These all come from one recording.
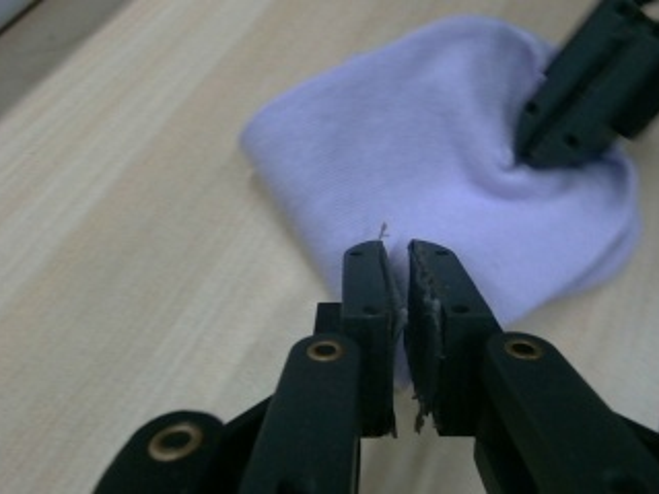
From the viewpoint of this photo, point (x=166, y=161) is 146 mm away.
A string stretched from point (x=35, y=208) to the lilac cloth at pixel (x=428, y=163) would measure 119 mm.
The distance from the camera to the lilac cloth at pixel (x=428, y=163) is 111 mm.
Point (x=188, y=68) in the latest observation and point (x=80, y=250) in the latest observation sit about 73 mm from each other.
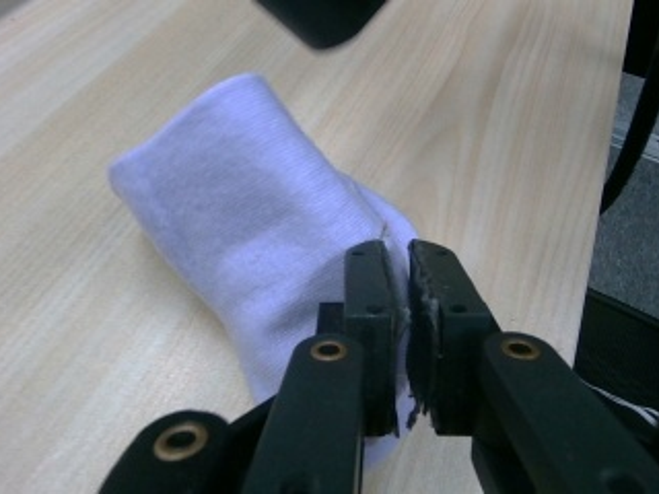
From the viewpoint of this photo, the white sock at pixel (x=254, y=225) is 91 mm away.
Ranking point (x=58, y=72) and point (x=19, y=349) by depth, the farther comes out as point (x=58, y=72).
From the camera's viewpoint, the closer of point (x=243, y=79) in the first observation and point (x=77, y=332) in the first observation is point (x=77, y=332) in the first observation.
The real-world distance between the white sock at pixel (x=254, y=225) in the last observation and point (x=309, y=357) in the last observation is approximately 37 mm.
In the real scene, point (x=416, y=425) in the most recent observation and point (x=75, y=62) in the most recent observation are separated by 177 mm, point to point.
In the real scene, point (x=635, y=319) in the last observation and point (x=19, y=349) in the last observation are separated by 388 mm, point to point.
